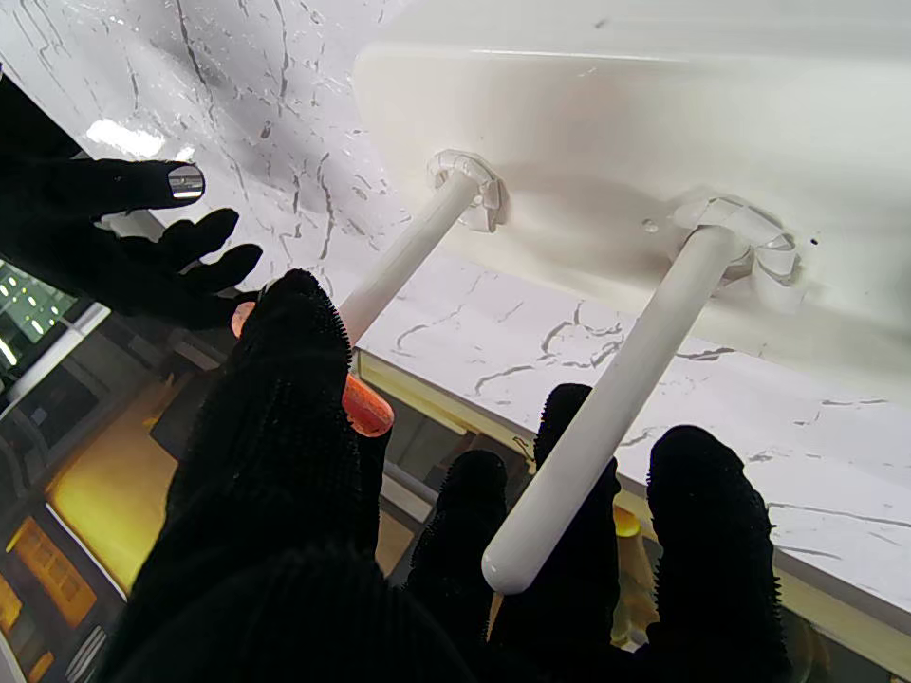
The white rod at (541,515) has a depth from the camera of 96 mm.
